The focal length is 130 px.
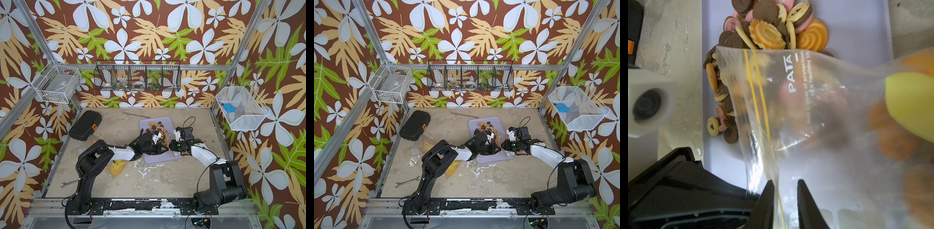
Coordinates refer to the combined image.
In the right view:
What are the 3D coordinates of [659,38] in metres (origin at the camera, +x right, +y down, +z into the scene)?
(-0.318, -0.187, 0.347)

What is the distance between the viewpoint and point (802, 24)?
140mm

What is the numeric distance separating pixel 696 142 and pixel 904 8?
1.156 ft

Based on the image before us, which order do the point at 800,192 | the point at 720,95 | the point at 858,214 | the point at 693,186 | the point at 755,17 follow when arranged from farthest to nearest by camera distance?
the point at 720,95 → the point at 755,17 → the point at 858,214 → the point at 693,186 → the point at 800,192

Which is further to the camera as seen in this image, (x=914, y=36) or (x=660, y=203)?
(x=914, y=36)

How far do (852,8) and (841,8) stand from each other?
0.01 meters

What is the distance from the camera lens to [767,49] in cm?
12.7

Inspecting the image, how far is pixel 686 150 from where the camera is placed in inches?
5.62

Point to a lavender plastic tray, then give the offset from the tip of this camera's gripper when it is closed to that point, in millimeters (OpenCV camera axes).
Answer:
(861, 29), offset (81, -134, 37)

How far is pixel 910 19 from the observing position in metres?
0.12

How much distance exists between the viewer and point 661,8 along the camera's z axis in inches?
13.65

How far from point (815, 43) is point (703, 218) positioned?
0.574ft

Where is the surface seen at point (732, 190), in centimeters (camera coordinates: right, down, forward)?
(-3.8, 5.6, 10.3)

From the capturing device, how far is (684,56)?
28.9 centimetres

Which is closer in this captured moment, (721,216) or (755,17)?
(721,216)

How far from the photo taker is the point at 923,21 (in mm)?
113

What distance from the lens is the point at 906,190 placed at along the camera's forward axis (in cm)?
11.3

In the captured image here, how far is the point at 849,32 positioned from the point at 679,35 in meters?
0.36
